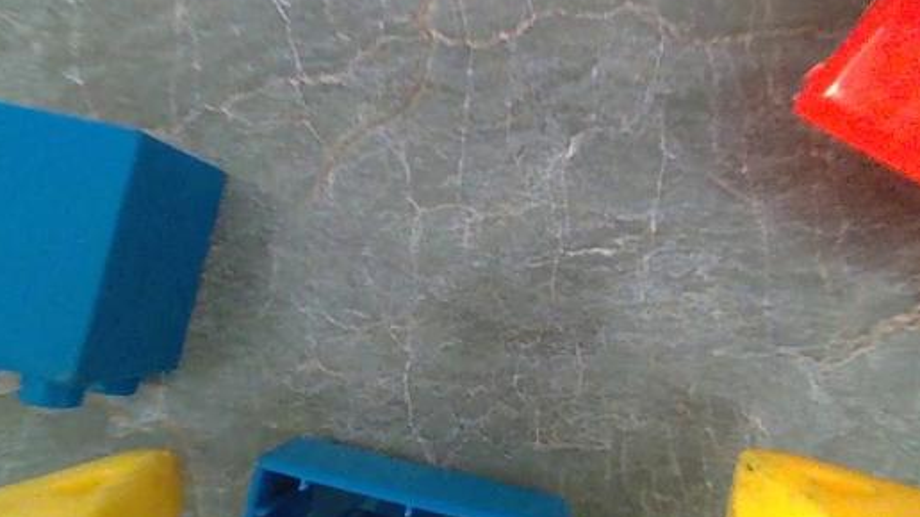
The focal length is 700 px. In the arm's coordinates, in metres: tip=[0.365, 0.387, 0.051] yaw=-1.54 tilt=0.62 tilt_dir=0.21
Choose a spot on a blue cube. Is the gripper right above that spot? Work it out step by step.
Blue cube: pixel (50, 248)
Where the gripper would land: (477, 447)
Error right in the picture: about -0.059 m
Error up in the picture: about 0.032 m
Picture right, in the arm's axes = (cos(yaw), sin(yaw)) = (cos(-1.54), sin(-1.54)) = (0.031, -1.000)
Picture up, in the arm's axes = (-sin(yaw), cos(yaw)) = (1.000, 0.031)
Move = error right * picture right + error up * picture up = -0.059 * (0.031, -1.000) + 0.032 * (1.000, 0.031) = (0.030, 0.060) m
Target = tip + move = (0.365, 0.387) + (0.030, 0.060) = (0.395, 0.447) m
Length of the move = sqrt(0.030^2 + 0.060^2) = 0.067 m
Lined up (within 0.02 m)? 0.067 >= 0.02, so no
